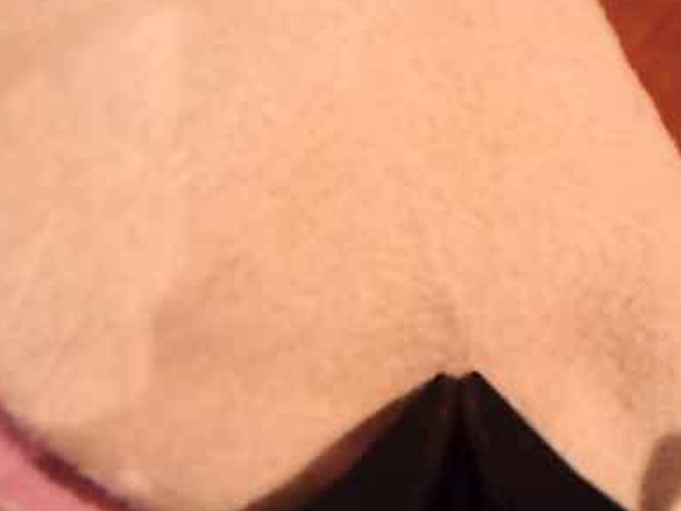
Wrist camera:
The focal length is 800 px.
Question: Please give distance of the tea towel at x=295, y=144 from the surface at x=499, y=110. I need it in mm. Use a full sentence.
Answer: The surface at x=499, y=110 lies at a distance from the tea towel at x=295, y=144 of about 37 millimetres.

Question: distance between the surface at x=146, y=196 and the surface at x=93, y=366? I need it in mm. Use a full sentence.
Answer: The Euclidean distance from the surface at x=146, y=196 to the surface at x=93, y=366 measures 25 millimetres.

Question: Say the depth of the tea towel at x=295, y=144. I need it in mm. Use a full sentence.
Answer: The camera depth at the tea towel at x=295, y=144 is 129 millimetres.

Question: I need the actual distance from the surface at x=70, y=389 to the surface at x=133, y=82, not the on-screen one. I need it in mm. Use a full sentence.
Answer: The 3D distance between the surface at x=70, y=389 and the surface at x=133, y=82 comes to 44 millimetres.

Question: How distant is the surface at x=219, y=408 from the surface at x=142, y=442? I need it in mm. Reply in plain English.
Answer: Straight-line distance, the surface at x=142, y=442 to the surface at x=219, y=408: 11 millimetres.

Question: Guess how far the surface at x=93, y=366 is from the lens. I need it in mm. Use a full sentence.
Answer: The surface at x=93, y=366 lies at roughly 117 millimetres from the camera.

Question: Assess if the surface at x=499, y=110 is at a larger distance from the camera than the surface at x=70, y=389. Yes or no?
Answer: yes

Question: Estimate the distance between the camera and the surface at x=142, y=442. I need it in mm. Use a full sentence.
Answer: Relative to the camera, the surface at x=142, y=442 sits at a depth of 118 millimetres.

